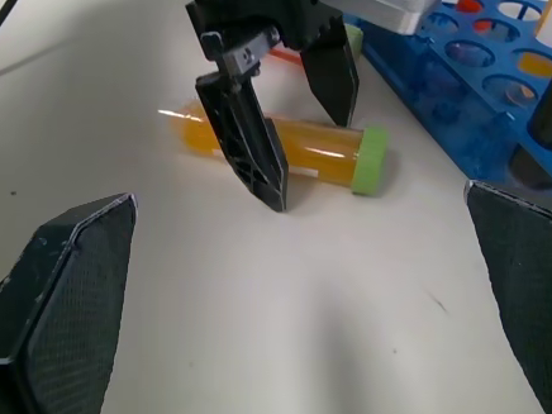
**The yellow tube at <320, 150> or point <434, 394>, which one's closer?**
point <434, 394>

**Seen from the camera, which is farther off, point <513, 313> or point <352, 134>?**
point <352, 134>

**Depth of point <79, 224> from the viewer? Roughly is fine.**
roughly 75mm

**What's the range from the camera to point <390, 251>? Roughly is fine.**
roughly 227mm

